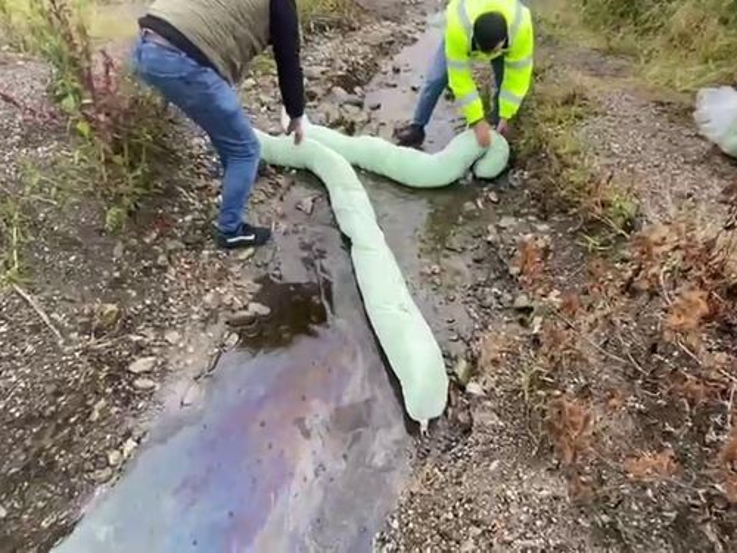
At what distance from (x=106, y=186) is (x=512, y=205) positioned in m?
2.48

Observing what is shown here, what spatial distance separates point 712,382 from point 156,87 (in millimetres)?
2828

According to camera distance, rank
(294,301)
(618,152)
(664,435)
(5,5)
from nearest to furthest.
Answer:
1. (664,435)
2. (294,301)
3. (618,152)
4. (5,5)

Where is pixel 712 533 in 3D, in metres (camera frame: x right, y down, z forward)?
(1.31, 0.98, 2.93)

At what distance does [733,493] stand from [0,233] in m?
3.59

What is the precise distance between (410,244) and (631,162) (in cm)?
153

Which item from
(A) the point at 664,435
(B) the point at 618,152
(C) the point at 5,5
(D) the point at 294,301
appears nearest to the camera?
(A) the point at 664,435

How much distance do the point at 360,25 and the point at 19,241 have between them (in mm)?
4168

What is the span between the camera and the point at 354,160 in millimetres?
5212

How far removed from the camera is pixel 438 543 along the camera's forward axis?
120 inches

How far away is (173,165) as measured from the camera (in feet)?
15.7

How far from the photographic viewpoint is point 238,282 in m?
4.28

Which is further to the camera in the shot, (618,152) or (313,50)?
(313,50)

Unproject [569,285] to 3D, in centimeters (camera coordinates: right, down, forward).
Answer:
(111, 5, 426)

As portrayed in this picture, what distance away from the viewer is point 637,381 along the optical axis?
3.53 metres

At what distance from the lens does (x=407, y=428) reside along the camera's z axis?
358 centimetres

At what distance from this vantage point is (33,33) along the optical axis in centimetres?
554

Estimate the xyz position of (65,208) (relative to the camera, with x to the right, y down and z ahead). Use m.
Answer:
(-1.65, -0.37, 4.23)

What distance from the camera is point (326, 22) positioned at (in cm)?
688

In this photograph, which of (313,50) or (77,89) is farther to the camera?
(313,50)

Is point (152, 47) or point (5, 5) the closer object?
point (152, 47)

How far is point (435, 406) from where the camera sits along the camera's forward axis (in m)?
3.55

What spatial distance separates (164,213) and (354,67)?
262 centimetres
